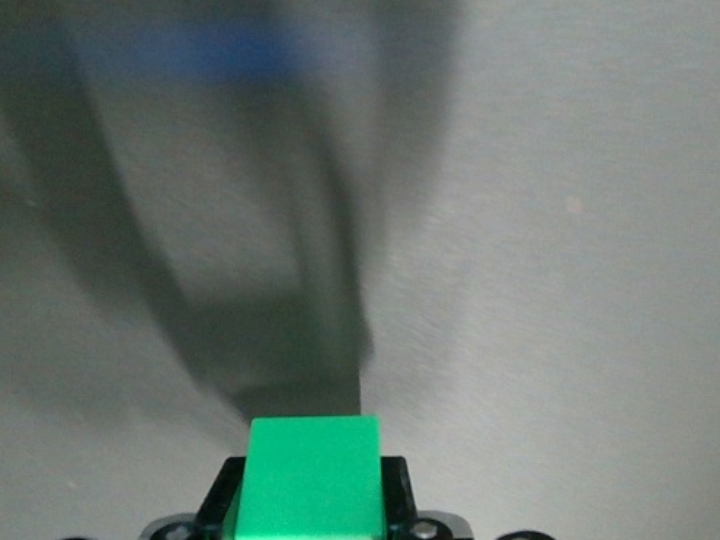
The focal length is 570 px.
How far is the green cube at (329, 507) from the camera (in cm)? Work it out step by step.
Actual size ≈ 3.4 cm
Opposite edges: (240, 509), (383, 506)
Apparent size = √((383 − 240)² + (509 − 506)²) = 143 px
Distance from the camera = focal length × actual size ÷ apparent size = 570 × 3.4 ÷ 143 = 13.6 cm
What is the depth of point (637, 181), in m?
0.128
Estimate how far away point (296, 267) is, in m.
0.136
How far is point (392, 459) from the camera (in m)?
0.159
